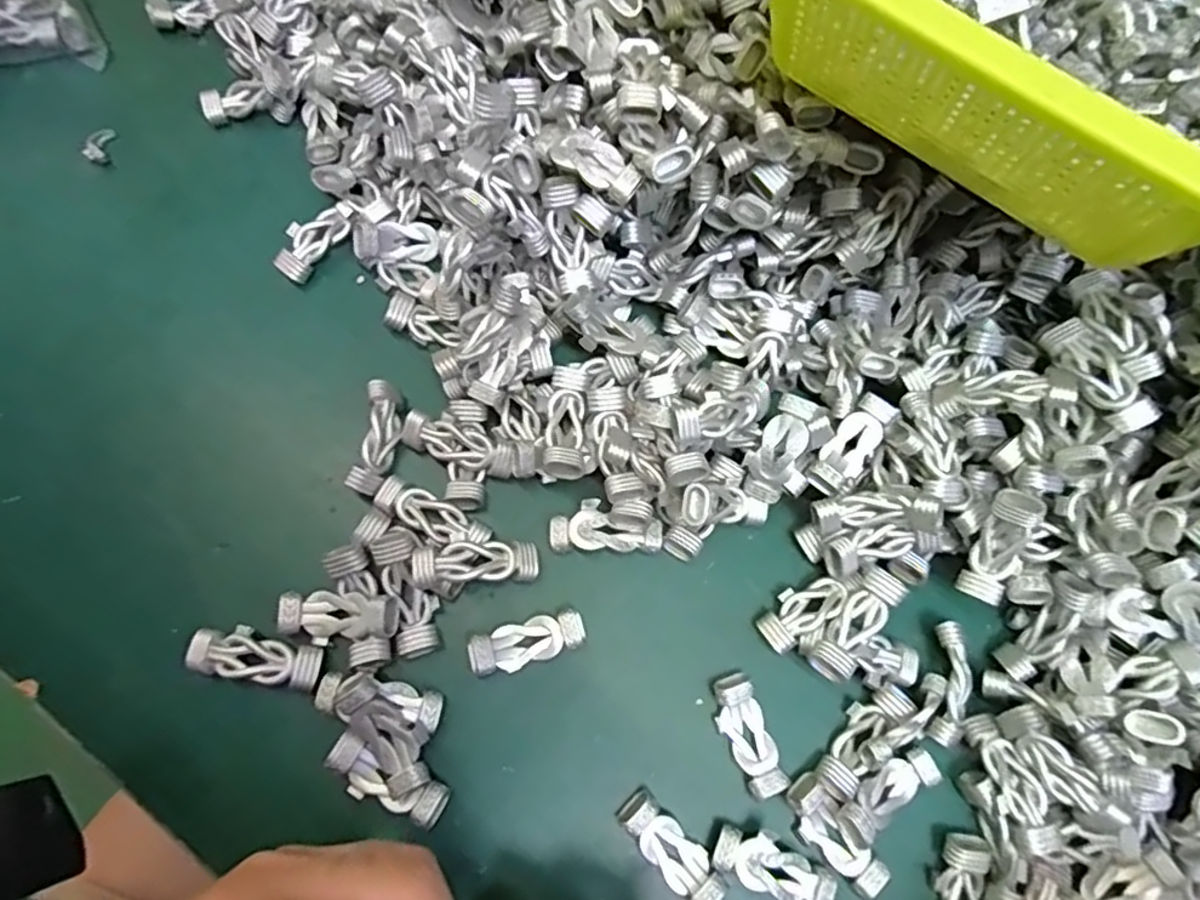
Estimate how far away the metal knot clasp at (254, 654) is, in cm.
24.5
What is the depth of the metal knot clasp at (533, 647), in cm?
25.5
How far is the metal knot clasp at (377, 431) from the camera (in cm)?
26.6
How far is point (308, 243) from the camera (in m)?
0.287
